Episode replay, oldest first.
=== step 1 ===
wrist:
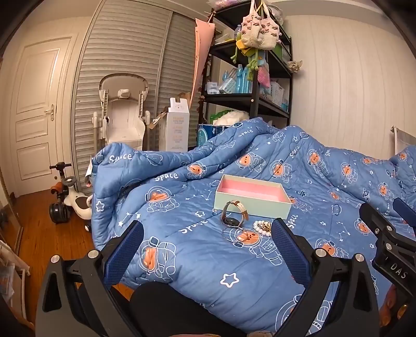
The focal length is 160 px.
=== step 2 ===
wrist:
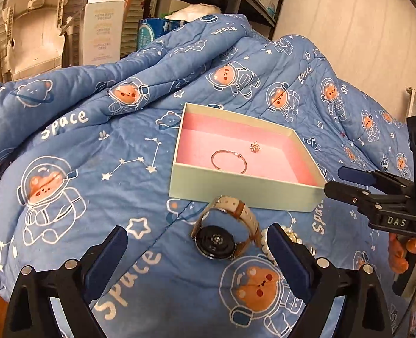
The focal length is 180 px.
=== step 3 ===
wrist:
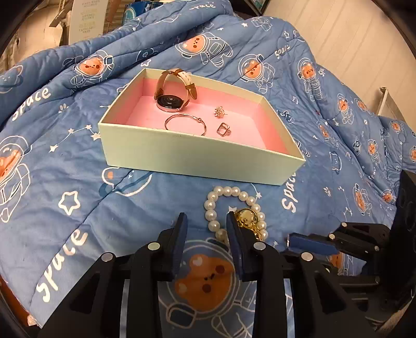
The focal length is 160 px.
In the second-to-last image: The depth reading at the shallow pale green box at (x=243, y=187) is 185 mm.
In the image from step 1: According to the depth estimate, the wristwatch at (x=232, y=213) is 391 mm from the camera.
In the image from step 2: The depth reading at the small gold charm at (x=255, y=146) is 297 mm.
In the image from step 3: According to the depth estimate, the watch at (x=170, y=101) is 208 mm from the camera.
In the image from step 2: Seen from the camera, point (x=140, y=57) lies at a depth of 311 mm.
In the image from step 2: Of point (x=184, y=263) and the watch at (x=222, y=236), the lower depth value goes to point (x=184, y=263).
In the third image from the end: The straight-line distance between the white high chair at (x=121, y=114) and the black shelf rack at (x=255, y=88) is 1152 mm.
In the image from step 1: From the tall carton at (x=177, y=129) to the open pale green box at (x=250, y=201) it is 546 mm.
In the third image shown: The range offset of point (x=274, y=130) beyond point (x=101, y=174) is 82 mm.
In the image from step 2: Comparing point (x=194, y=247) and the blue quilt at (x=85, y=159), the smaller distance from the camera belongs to point (x=194, y=247).
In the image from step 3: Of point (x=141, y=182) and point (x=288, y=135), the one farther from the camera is point (x=288, y=135).
